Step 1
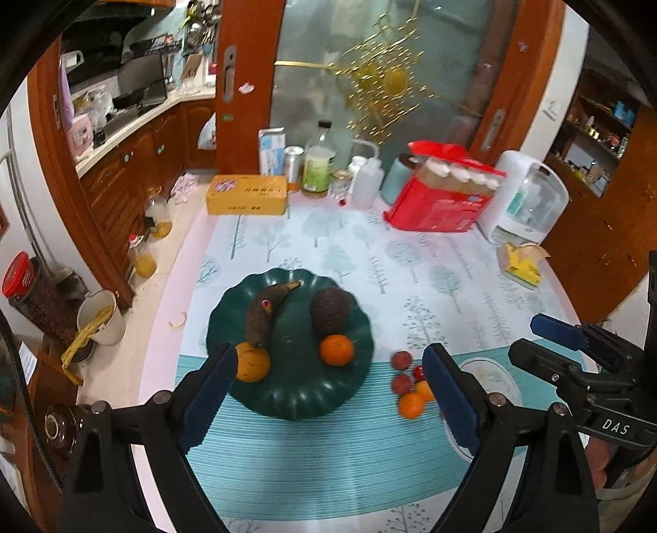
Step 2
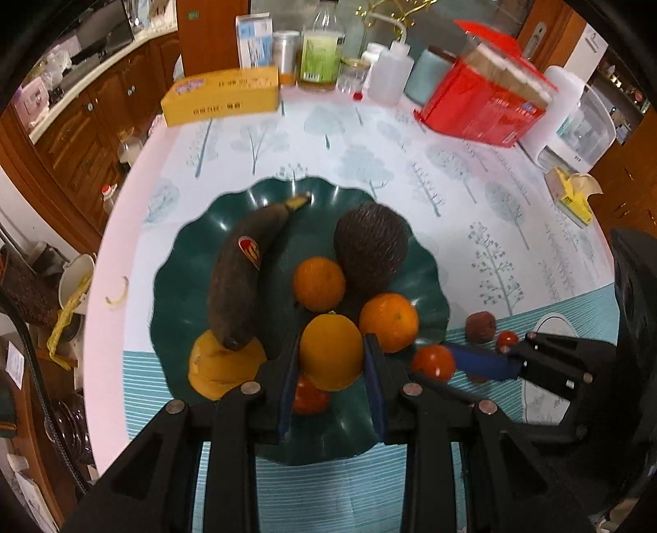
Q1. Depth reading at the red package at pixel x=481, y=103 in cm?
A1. 27.3 cm or so.

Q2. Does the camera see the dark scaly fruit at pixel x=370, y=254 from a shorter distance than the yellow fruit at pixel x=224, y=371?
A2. no

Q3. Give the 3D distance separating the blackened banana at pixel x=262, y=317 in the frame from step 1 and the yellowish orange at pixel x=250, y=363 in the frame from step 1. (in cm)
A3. About 6.4 cm apart.

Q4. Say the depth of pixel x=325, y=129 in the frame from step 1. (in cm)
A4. Looks like 48.9 cm.

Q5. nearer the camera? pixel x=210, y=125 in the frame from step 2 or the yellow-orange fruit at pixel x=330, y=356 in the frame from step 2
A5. The yellow-orange fruit at pixel x=330, y=356 in the frame from step 2, by the look of it.

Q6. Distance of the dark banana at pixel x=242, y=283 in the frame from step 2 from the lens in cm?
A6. It's about 14.8 cm away.

